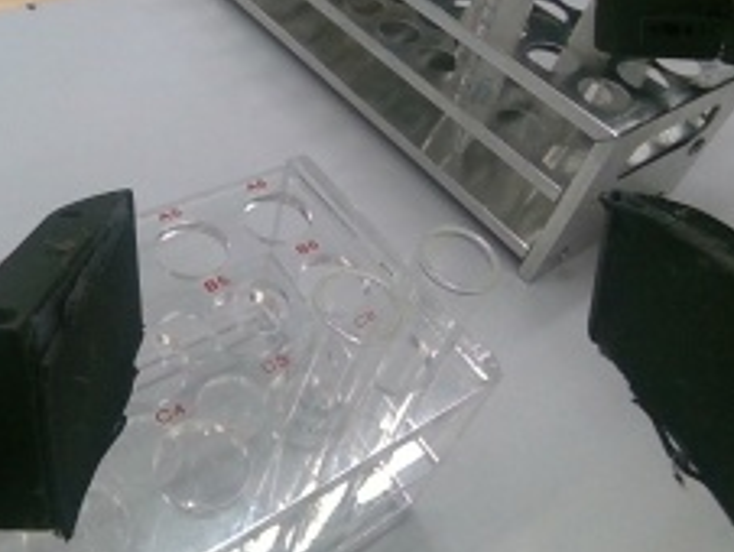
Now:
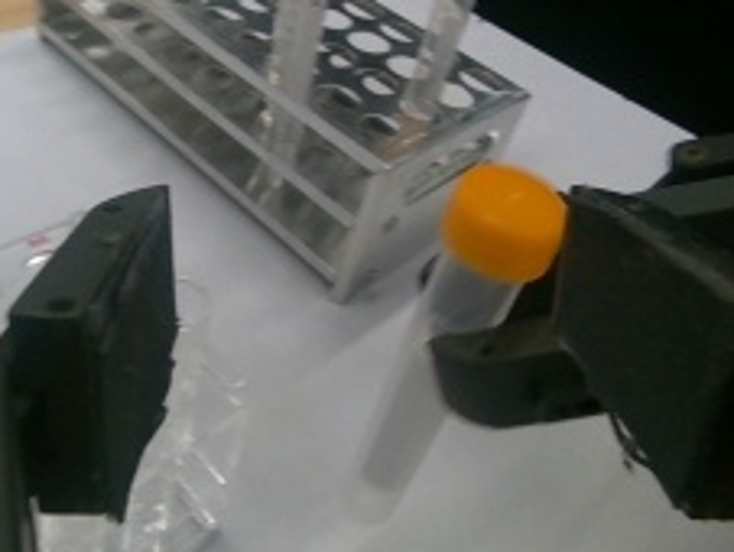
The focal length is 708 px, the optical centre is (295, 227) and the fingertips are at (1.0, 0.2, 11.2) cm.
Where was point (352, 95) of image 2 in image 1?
[566, 55]
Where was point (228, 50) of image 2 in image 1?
out of view
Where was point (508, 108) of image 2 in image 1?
out of view
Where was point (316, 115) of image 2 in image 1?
[531, 73]
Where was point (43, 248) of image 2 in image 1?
[259, 194]
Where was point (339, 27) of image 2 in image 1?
out of view
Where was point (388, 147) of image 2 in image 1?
[611, 113]
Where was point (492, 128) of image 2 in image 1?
[721, 99]
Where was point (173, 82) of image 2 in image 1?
[357, 33]
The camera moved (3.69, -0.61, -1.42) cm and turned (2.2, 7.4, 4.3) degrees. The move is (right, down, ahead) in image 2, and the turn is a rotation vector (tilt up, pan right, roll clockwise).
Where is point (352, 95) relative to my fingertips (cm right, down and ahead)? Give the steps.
In image 1: (566, 55)
Lens distortion: small
With the camera's turn undone = (566, 55) rotated by (-2.2, -7.4, -4.3) degrees = (452, 74)
Disparity in x = 452 − 352 = 100 px
Pixels from centre = 452 − 295 = 157 px
Depth = (focal length × move right − pixels from centre × move ahead) / disparity = (708 × 3.69 − 157 × (-1.42)) / 100 = (2612.52 − (-222.94)) / 100 = 2835.46 / 100 = 28.4 cm
Right of the camera = (x − centre x) × depth / focal length = (352 − 295) × 28.4 / 708 = 2.3 cm
Down from the camera = (y − centre y) × depth / focal length = (95 − 227) × 28.4 / 708 = -5.3 cm
From the fingertips = (right, down, depth) − fingertips = (2.3, -5.3, 28.4) − (1.0, 0.2, 11.2) = (1.3, -5.5, 17.2) cm
Between the fingers? no
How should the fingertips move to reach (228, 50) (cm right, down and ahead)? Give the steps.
In image 1: out of view, so can't triangulate
Estimated depth ≈ 28.9 cm
Right of the camera = (x − centre x) × depth / focal length = (228 − 295) × 28.9 / 708 = -2.7 cm
Down from the camera = (y − centre y) × depth / focal length = (50 − 227) × 28.9 / 708 = -7.2 cm
From the fingertips = (right, down, depth) − fingertips = (-2.7, -7.2, 28.9) − (1.0, 0.2, 11.2) = (-3.7, -7.4, 17.7) cm
Between the fingers? no
